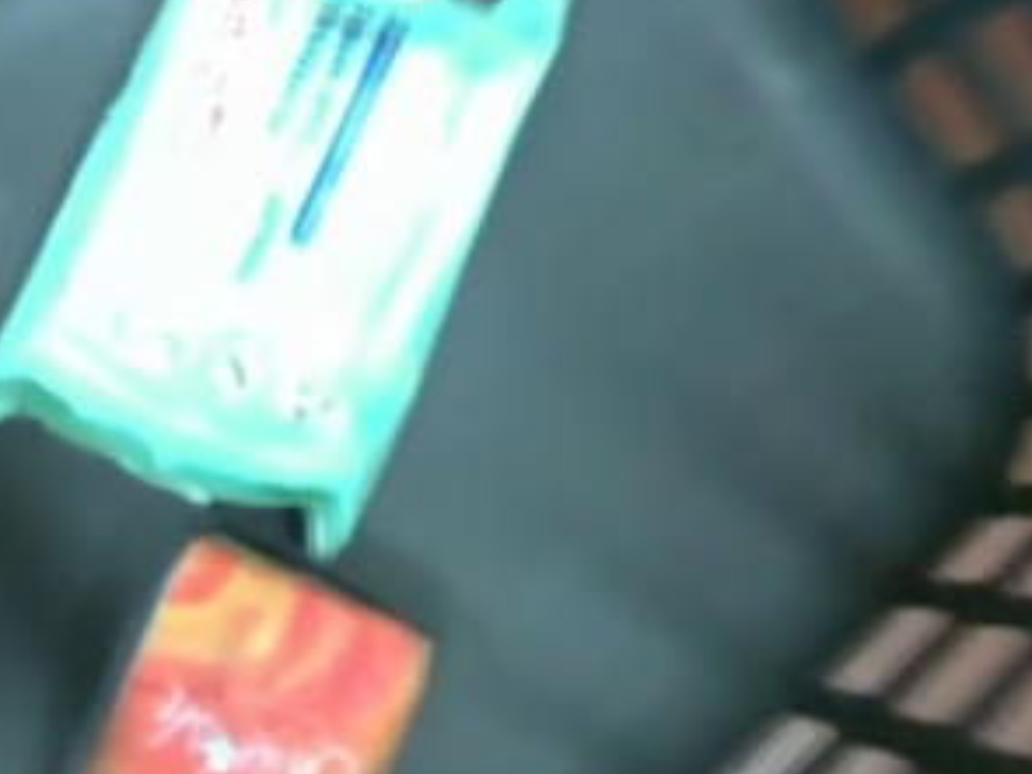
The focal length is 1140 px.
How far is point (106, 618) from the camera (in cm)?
24.4
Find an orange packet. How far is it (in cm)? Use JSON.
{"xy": [271, 691], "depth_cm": 24.3}
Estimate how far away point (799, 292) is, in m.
0.28
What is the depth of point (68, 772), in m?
0.24
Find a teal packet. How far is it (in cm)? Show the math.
Pixel: (225, 316)
Edge pixels: (103, 124), (459, 271)
Size in pixels = sqrt((459 - 103)**2 + (271 - 124)**2) = 385 px
Actual size ~ 8.0 cm
Depth = focal length * actual size / size in pixels = 1140 * 8.0 / 385 = 23.7 cm
